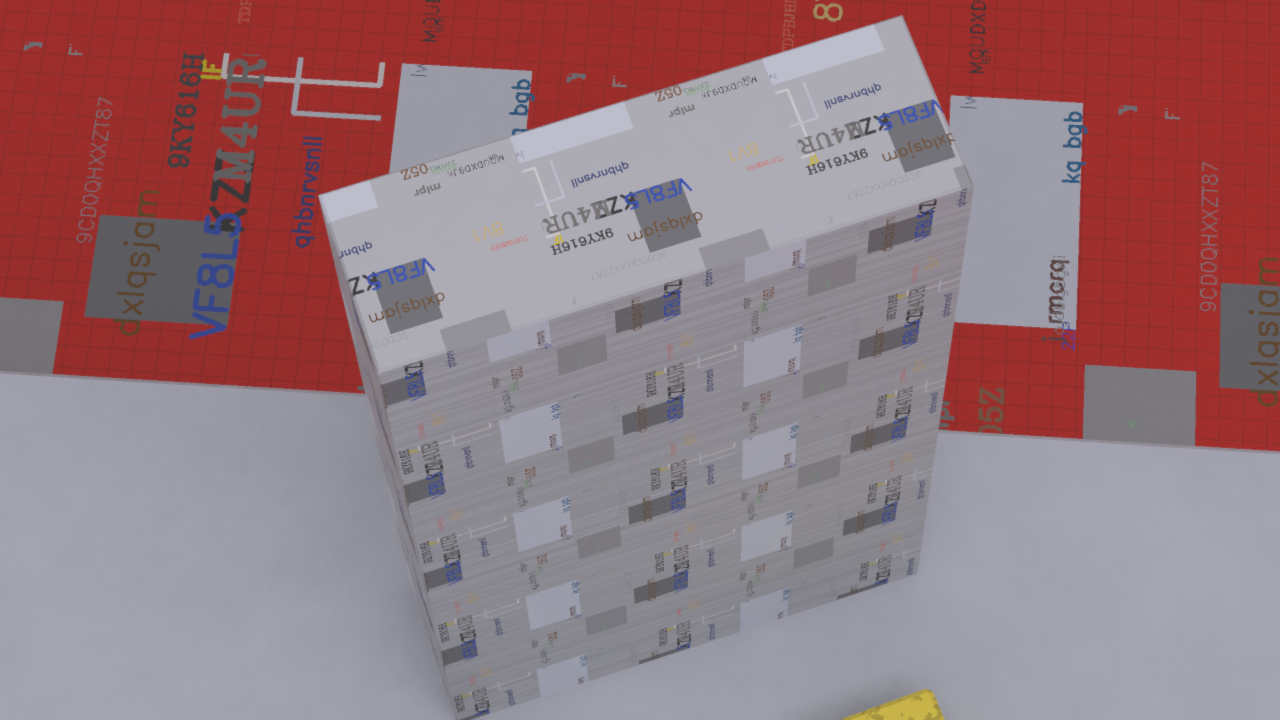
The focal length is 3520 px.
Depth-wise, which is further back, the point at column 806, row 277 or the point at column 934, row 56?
the point at column 934, row 56
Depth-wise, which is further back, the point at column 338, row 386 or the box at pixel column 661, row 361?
the point at column 338, row 386
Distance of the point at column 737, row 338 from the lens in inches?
41.1 in
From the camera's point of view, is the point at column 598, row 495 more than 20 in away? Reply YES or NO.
YES
